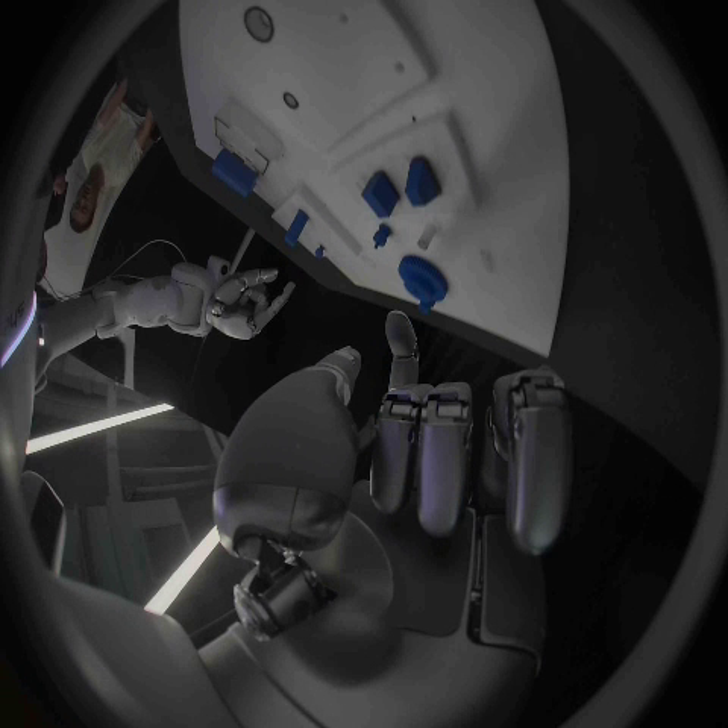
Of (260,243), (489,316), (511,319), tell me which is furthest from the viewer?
(260,243)

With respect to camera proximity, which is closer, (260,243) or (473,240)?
(473,240)

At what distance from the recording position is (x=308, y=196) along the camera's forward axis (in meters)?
0.21

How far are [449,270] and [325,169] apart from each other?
0.479 ft

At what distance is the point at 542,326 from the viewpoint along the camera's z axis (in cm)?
15.6

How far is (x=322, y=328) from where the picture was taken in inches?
41.97

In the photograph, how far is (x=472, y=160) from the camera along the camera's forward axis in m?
0.08

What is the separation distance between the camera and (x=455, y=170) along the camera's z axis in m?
0.09

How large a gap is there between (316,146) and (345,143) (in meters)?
0.02

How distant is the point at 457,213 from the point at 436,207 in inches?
0.64

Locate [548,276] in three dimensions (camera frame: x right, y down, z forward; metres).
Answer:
(0.128, -0.050, 0.109)

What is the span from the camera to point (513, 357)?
0.26 metres

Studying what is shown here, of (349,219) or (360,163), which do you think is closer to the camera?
(360,163)

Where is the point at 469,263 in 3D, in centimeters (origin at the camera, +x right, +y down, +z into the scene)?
(9.1, -7.3, 16.4)

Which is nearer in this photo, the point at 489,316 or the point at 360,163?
the point at 360,163

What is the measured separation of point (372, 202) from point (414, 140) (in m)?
0.05

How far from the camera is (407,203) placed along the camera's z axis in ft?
0.45

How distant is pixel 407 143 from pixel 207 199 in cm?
144.0

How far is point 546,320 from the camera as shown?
0.14m

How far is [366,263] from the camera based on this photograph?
12.55 inches

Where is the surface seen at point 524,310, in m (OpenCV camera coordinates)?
(0.147, -0.041, 0.160)

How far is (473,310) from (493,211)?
13.7 cm

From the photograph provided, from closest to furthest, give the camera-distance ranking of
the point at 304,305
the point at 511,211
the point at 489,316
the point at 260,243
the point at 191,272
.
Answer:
the point at 511,211 → the point at 489,316 → the point at 191,272 → the point at 304,305 → the point at 260,243
